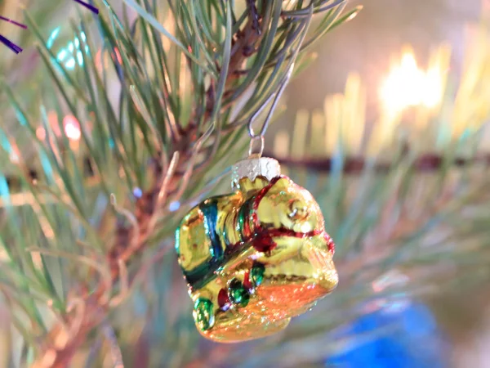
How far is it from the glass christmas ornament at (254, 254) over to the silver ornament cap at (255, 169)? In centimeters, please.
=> Close to 2.1 cm.
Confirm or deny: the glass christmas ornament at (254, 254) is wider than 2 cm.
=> yes
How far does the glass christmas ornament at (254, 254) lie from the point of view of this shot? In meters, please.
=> The depth is 0.147 m.
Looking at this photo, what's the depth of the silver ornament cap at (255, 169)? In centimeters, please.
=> About 15.9 cm from the camera.
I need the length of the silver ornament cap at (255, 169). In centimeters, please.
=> Around 1.1 cm long.
